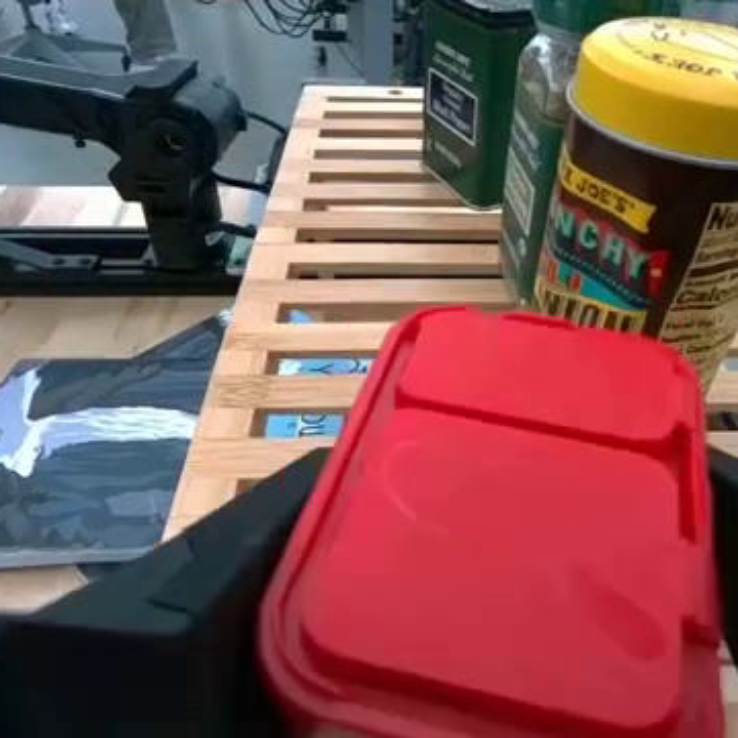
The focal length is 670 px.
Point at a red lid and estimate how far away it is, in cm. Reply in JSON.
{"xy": [486, 607], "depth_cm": 6.7}
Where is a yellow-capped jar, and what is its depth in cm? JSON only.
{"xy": [702, 99], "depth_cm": 11.4}
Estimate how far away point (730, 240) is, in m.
0.127
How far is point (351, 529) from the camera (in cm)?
7.3
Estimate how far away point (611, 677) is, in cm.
6.3
